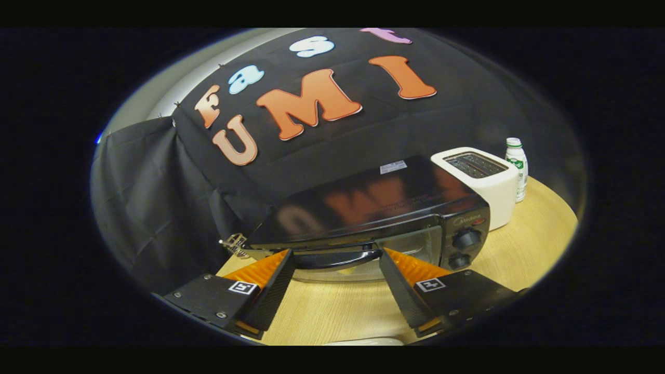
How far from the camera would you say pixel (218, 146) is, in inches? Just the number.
29.0
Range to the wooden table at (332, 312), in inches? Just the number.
9.9
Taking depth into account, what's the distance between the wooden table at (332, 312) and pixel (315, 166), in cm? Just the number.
61.9
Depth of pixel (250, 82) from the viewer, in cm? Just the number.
52.0
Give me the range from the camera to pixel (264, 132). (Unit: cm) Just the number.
66.1
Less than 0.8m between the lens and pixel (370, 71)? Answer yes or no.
Yes.
